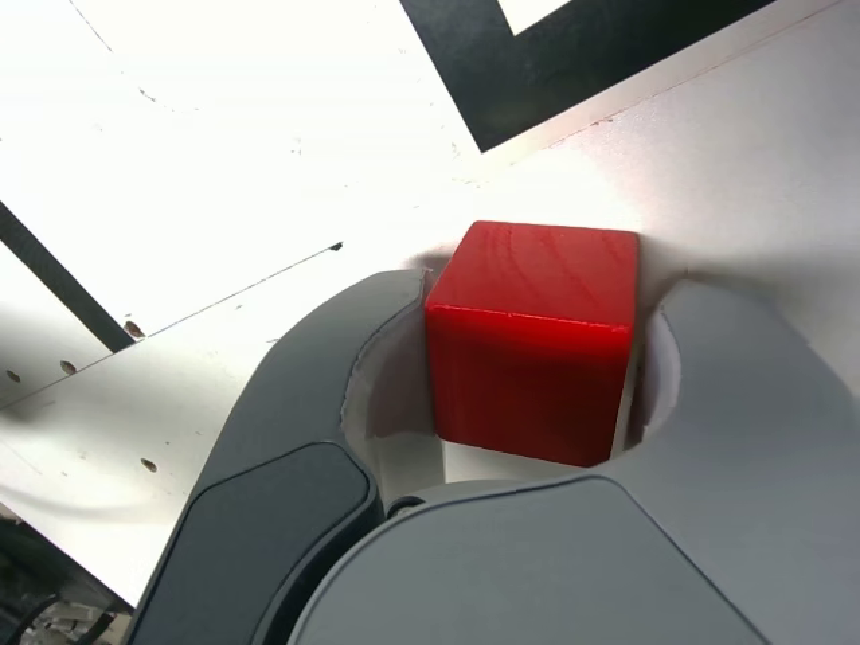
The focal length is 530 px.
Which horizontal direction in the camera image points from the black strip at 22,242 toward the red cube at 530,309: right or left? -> Right.
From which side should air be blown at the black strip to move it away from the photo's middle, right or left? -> Right.
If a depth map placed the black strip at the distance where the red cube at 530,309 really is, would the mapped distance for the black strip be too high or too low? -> Too low.
